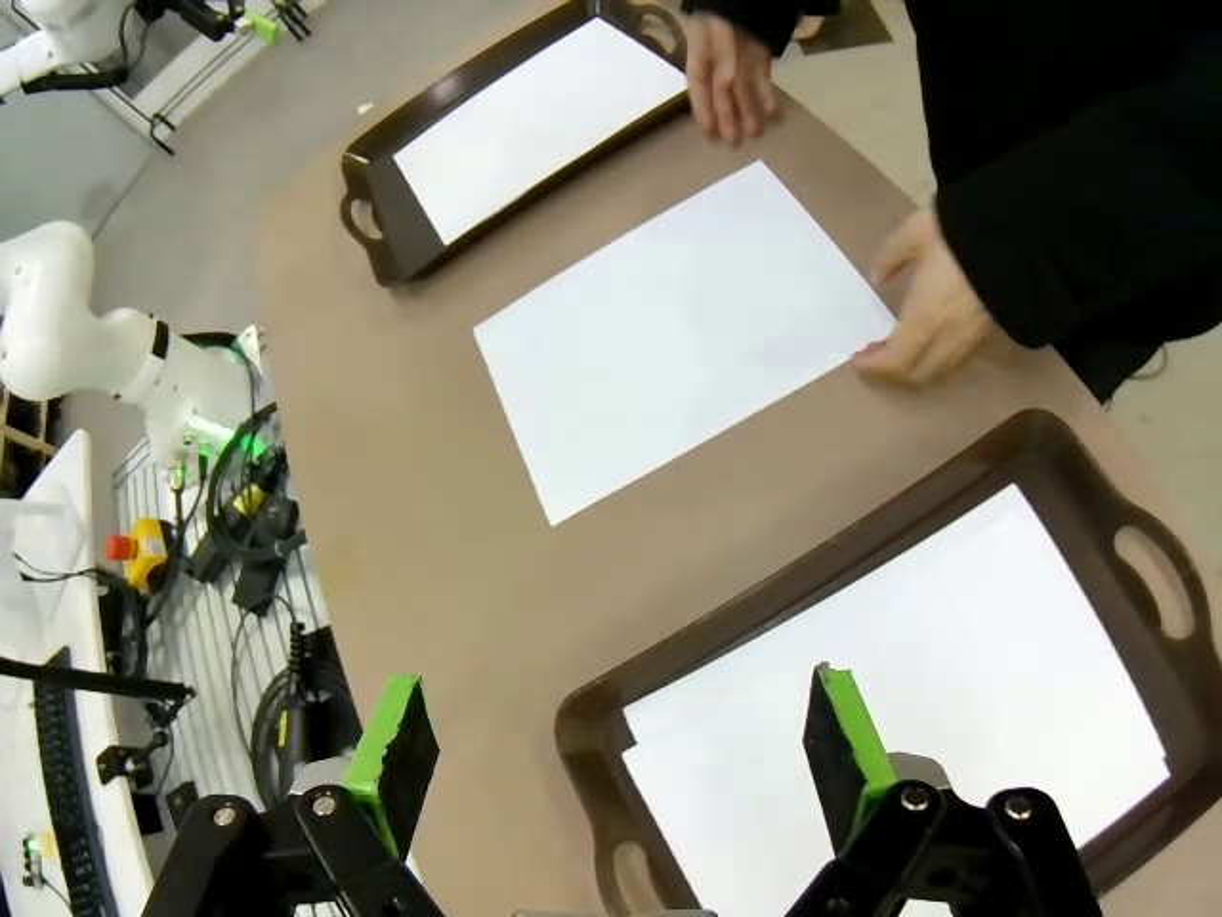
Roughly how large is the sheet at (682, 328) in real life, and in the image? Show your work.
True span ≈ 29.5 cm
Edges: (512, 425), (832, 243)
Span in pixels = √((832 − 512)² + (425 − 243)²) = 368 px
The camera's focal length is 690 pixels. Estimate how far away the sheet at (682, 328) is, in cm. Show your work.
Distance from the camera = focal length × true span / span in pixels = 690 × 29.5 / 368 = 55.3 cm
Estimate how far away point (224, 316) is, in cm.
232.3
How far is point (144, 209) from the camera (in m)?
3.10
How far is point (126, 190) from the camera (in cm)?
338.6
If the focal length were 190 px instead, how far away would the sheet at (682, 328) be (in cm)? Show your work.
Distance from the camera = focal length × true span / span in pixels = 190 × 29.5 / 368 = 15.2 cm
